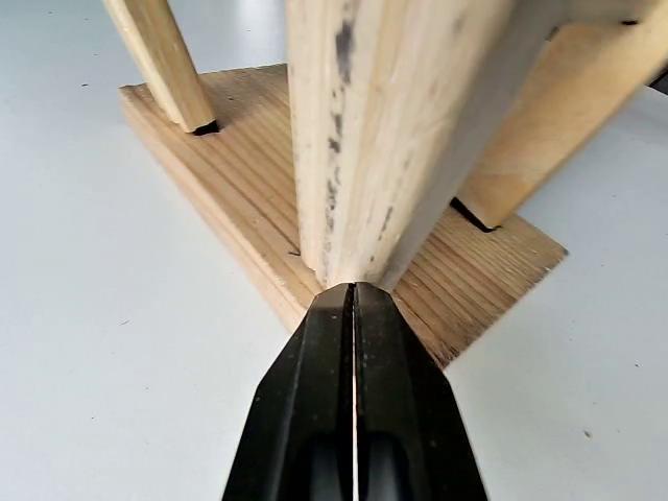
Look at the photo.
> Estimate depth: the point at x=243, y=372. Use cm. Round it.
13 cm.
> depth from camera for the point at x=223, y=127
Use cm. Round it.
18 cm.
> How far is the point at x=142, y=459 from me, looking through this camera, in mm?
104 mm.
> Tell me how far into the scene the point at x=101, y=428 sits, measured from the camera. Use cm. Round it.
11 cm.
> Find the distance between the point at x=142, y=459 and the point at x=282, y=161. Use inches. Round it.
6 in.
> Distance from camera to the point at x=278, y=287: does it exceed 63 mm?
Yes.
